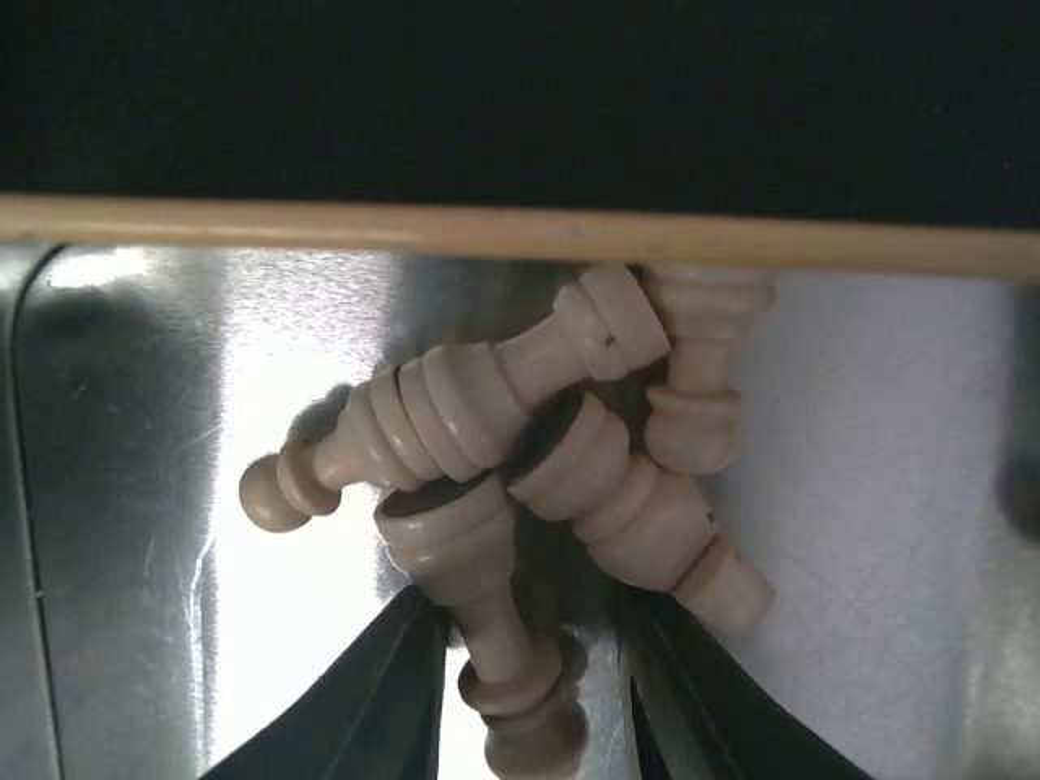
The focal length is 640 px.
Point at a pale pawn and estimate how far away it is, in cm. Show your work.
Position in the image: (442, 415)
Opposite edges: (423, 356), (479, 472)
Size in pixels = sqrt((479 - 423)^2 + (472 - 356)^2) = 129 px
True size: about 1.6 cm
Depth = focal length * true size / size in pixels = 640 * 1.6 / 129 = 7.9 cm
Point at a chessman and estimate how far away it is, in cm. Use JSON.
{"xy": [475, 431], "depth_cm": 7.7}
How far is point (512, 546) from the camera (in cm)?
8.7
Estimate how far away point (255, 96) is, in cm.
8.7
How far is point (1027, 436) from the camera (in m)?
0.09
